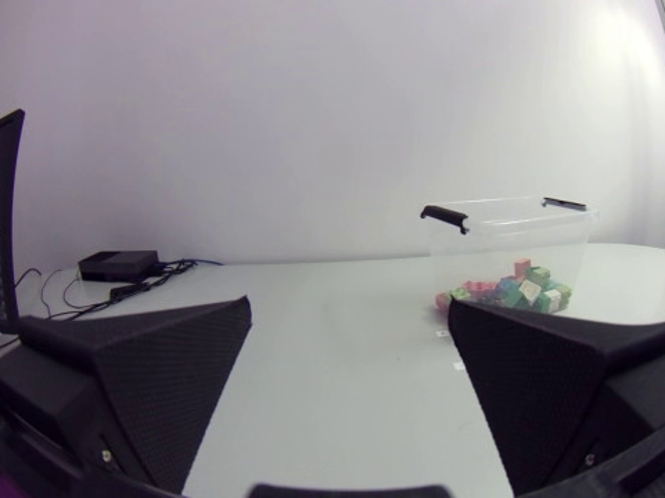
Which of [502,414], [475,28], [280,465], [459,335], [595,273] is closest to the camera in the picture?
[502,414]

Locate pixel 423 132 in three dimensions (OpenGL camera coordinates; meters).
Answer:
(0.225, 0.290, -0.721)

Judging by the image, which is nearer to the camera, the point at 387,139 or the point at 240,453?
the point at 240,453

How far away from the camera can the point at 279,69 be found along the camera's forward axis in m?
0.684

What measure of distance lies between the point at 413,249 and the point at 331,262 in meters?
0.218

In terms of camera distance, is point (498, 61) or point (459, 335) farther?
point (498, 61)

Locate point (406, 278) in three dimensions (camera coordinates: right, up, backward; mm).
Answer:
(160, -66, -666)

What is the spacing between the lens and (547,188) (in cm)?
74.8

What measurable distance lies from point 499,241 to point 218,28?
832mm

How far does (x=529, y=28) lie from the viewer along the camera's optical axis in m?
0.607

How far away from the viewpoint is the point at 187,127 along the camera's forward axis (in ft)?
2.401

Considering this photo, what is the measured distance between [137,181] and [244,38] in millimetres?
502

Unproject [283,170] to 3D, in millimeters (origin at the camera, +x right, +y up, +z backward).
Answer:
(-124, 194, -760)

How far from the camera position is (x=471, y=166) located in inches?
29.17

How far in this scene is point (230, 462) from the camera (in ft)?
0.782

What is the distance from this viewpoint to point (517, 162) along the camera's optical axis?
731 millimetres

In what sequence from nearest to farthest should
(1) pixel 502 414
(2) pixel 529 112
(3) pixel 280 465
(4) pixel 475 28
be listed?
(1) pixel 502 414 → (3) pixel 280 465 → (4) pixel 475 28 → (2) pixel 529 112

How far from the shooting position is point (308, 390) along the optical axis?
34.7 centimetres

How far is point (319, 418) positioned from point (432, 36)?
0.846 meters

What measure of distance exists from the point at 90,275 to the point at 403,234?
0.883 m

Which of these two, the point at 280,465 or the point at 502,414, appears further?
the point at 280,465

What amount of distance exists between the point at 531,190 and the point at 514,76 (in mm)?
328

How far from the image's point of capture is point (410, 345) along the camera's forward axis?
1.394 feet
